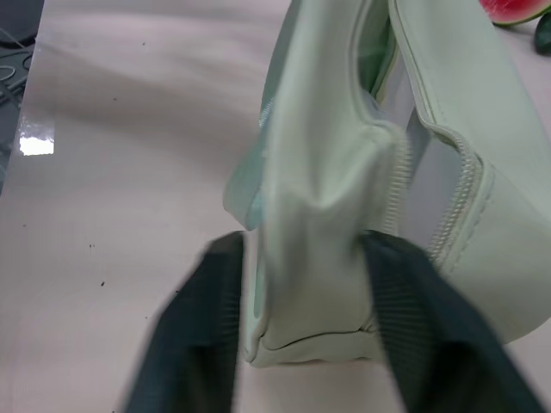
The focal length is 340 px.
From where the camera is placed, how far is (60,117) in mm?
301

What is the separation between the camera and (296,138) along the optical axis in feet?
0.317

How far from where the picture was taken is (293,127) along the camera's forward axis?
0.097m

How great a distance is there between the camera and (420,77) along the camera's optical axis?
11.7cm

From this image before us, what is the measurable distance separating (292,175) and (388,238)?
3.1 centimetres

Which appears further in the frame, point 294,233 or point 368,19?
point 368,19

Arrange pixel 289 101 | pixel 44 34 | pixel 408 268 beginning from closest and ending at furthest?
pixel 408 268 → pixel 289 101 → pixel 44 34

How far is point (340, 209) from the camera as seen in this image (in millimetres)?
95

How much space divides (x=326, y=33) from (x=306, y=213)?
63 millimetres

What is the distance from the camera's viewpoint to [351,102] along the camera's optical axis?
110 mm

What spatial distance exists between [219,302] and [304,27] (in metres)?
0.089

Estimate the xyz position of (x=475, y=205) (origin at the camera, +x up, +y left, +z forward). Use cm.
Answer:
(0.0, -5.5, 9.1)

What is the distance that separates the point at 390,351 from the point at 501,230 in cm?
4.6

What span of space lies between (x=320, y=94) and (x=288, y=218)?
1.67 inches

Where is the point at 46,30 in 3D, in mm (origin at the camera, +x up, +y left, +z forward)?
(194, 248, 371)

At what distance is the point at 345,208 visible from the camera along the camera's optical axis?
95mm

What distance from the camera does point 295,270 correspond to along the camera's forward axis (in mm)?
96

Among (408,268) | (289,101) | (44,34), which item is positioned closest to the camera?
(408,268)

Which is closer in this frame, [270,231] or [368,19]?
[270,231]

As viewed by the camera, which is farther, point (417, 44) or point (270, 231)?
point (417, 44)

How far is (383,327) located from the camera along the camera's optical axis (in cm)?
8.1

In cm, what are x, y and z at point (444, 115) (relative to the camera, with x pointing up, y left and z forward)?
(3.0, -5.7, 11.1)

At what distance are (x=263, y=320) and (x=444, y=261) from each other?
55 mm
